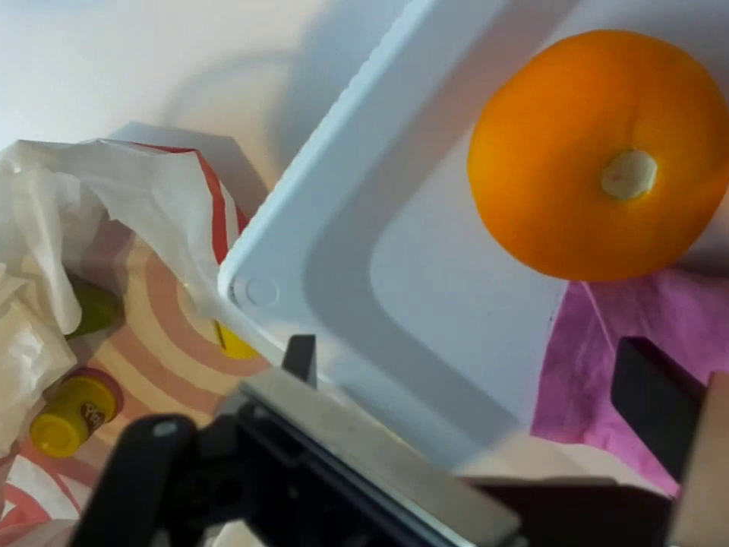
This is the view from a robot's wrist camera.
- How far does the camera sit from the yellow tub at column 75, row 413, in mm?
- 411 millimeters
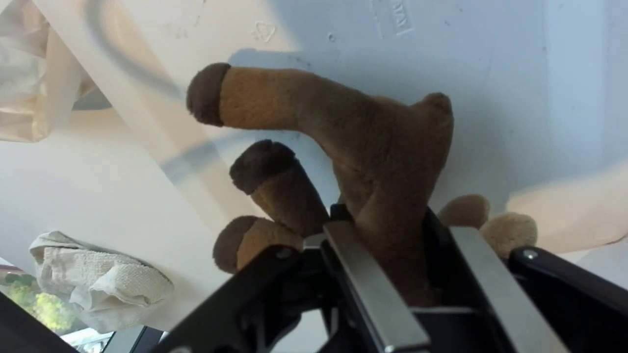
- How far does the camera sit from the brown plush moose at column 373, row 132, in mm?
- 125 millimeters
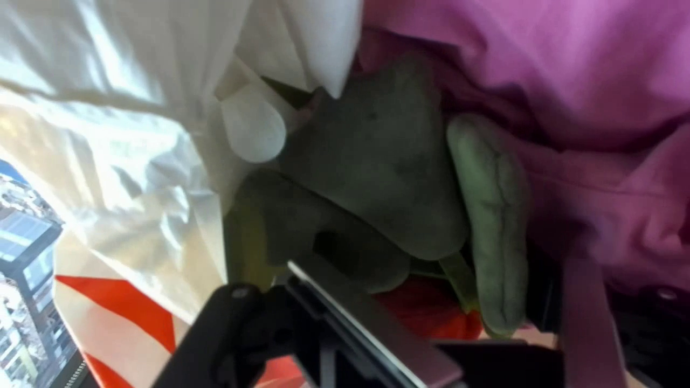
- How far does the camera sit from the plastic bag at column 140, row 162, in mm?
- 117 millimeters
